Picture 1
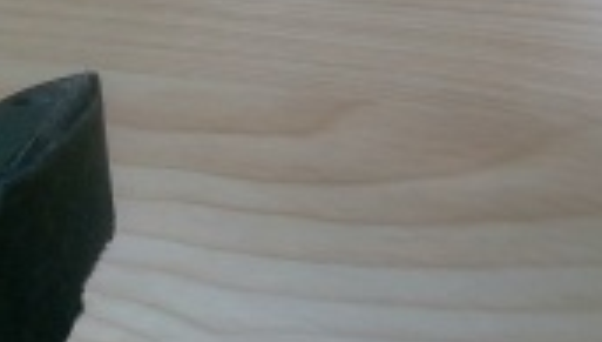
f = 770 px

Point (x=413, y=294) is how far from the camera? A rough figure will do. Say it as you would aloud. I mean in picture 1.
Sixteen centimetres.
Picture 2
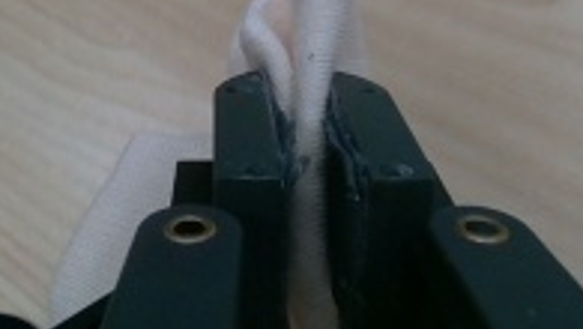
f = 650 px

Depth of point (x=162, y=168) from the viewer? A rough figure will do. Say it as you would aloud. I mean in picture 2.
Eighteen centimetres.
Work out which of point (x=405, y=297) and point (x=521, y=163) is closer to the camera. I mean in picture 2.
Point (x=405, y=297).
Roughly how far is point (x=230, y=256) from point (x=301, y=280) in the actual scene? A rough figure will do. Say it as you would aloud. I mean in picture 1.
Two centimetres.
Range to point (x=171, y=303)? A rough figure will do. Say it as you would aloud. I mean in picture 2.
Six centimetres.
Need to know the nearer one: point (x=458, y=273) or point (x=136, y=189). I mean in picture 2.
Point (x=458, y=273).
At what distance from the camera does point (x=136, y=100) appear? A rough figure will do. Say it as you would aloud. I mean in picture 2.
Twenty centimetres.
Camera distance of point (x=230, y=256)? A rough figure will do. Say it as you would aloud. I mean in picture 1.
Eighteen centimetres.
